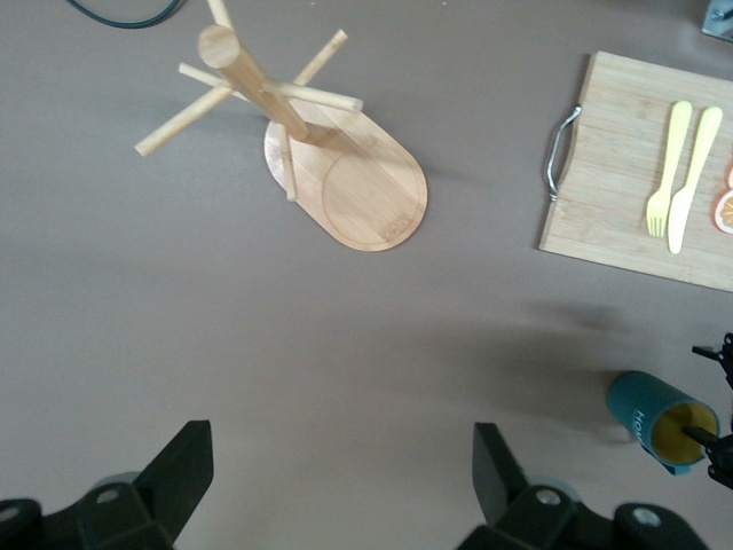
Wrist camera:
In the robot's wrist image, does the tool tip move up or down to aim at the rack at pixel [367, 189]? up
sideways offset the rack vs gripper
Measure in mm. Number only. Use signs: + is right. 6
So how far away from us is the rack in this picture, in mm? Number only. 544
